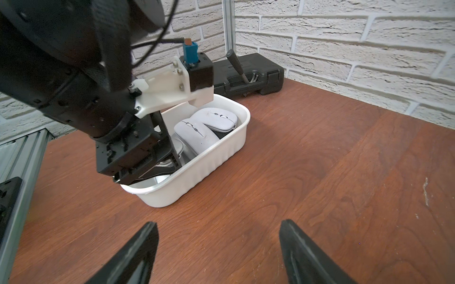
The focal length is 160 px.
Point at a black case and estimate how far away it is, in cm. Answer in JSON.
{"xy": [229, 85], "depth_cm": 44.7}
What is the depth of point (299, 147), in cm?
30.6
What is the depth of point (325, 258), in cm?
6.9
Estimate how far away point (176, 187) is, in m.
0.234
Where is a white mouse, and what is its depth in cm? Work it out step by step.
Pixel: (193, 132)
Edges: (186, 144), (204, 124)
Apparent size = sqrt((204 - 186)**2 + (144 - 124)**2) = 27 px
Real size ~ 4.9 cm
Distance = focal length * real size / apparent size = 160 * 4.9 / 27 = 29.0 cm
